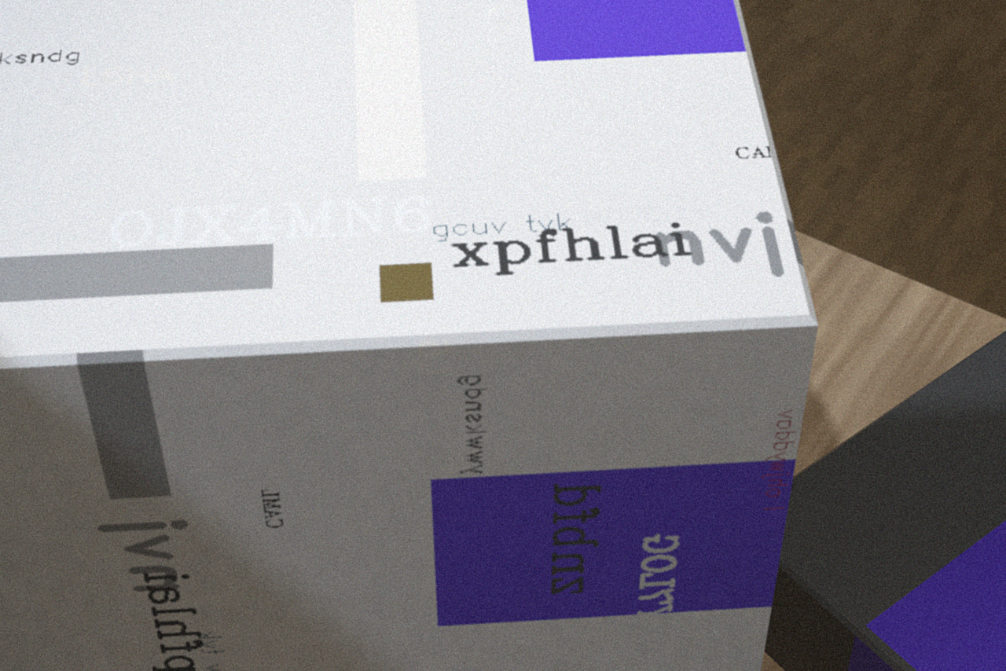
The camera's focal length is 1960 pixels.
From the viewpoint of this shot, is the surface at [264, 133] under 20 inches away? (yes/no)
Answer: Yes.
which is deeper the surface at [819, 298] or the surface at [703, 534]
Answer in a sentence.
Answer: For the surface at [819, 298] versus the surface at [703, 534], the deeper object is the surface at [819, 298].
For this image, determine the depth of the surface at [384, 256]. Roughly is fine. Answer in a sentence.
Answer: The z-distance from the camera to the surface at [384, 256] is 8 inches.
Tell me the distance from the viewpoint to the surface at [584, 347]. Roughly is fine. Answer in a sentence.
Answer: In this image, the depth of the surface at [584, 347] is roughly 8 inches.
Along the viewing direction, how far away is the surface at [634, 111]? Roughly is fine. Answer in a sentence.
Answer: In this image, the depth of the surface at [634, 111] is roughly 8 inches.
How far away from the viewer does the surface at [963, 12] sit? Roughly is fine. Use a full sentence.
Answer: The distance from the camera to the surface at [963, 12] comes out to 77 inches.
